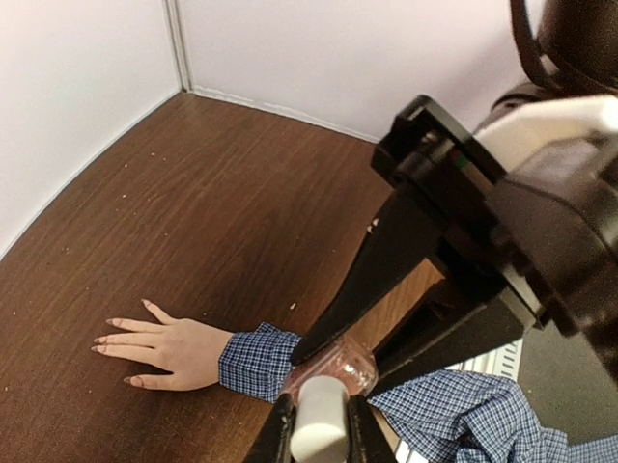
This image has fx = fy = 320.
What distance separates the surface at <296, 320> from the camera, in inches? 15.4 inches
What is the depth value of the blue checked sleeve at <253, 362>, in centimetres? 30.3 centimetres
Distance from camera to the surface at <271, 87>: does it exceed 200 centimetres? No
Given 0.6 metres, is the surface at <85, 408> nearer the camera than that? Yes
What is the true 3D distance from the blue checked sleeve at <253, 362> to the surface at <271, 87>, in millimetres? 586 millimetres
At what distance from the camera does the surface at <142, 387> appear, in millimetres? 309 millimetres
